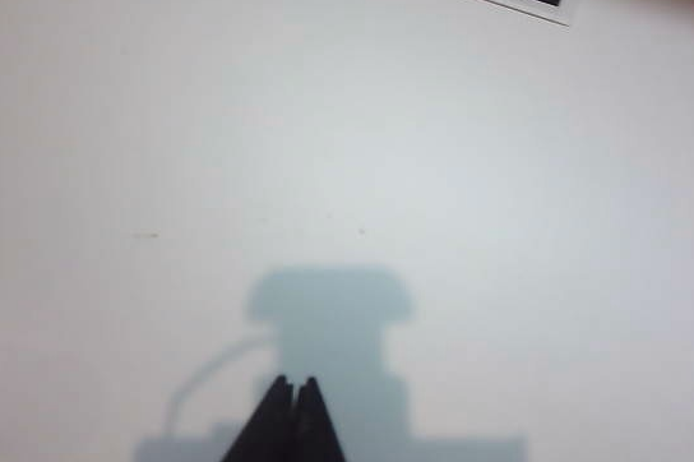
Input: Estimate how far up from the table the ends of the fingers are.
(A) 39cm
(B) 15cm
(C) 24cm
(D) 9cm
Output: C
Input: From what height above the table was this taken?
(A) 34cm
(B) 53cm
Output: A
